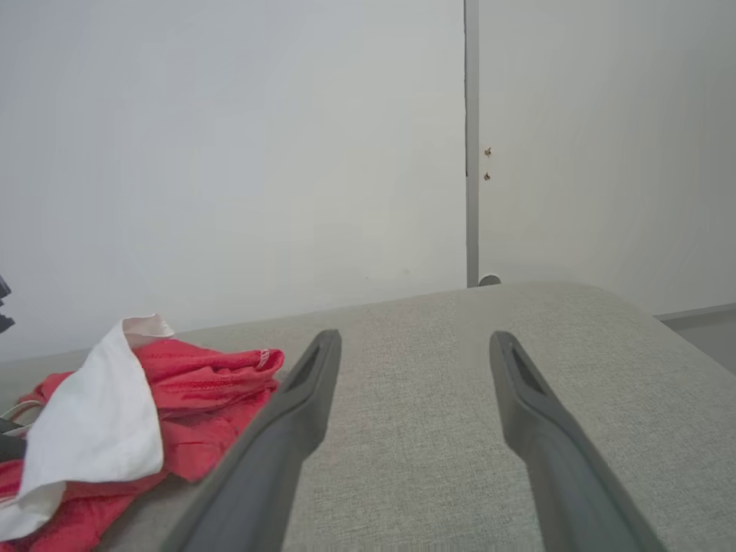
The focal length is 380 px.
Prompt: I want to know how far the white wall at (228, 154) is from the camera. A rough figure will do.
Response: Its depth is about 49 centimetres.

Prompt: Need to know the nearer one: pixel (69, 330) or pixel (652, 487).
Response: It looks like pixel (652, 487) is nearer.

Prompt: Which is closest to the camera between pixel (185, 155) and pixel (581, 219)?
Response: Closer: pixel (185, 155)

